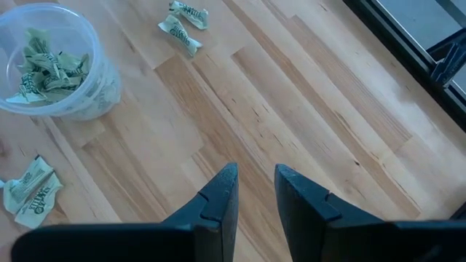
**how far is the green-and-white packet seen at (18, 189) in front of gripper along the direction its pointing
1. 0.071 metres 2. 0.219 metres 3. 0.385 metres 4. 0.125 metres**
4

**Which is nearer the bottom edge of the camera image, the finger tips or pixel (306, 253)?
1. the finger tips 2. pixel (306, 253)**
2

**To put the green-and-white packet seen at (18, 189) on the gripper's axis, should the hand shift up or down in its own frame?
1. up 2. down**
2

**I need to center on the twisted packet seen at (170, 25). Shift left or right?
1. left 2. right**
1

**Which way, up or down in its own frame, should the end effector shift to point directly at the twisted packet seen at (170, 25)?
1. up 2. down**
1

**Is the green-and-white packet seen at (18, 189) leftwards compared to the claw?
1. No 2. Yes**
2

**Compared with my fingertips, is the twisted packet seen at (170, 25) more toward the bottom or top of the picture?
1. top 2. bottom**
1

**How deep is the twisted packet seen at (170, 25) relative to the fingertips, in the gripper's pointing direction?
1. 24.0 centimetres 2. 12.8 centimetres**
1

